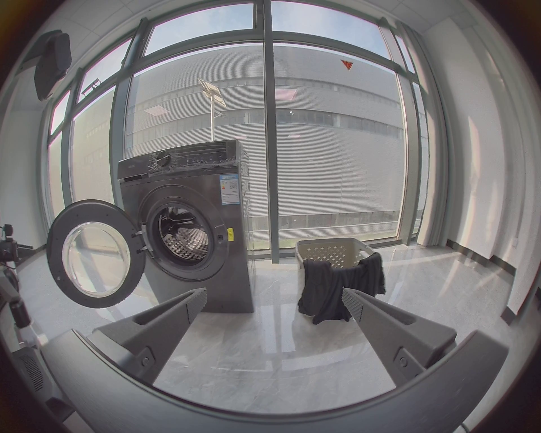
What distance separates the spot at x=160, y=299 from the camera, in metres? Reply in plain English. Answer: The z-distance from the camera to the spot at x=160, y=299 is 0.651 metres.
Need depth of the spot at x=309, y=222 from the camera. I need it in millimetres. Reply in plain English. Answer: In this image, the depth of the spot at x=309, y=222 is roughly 1279 millimetres.
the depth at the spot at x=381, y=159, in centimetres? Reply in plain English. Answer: The spot at x=381, y=159 lies at roughly 115.7 centimetres from the camera.
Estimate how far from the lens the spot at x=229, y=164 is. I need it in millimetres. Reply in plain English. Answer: Along the camera's viewing axis, the spot at x=229, y=164 is 484 millimetres out.
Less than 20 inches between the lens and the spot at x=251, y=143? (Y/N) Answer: N
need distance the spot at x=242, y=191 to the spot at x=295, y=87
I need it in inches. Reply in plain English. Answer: The distance separating the spot at x=242, y=191 and the spot at x=295, y=87 is roughly 42.9 inches.
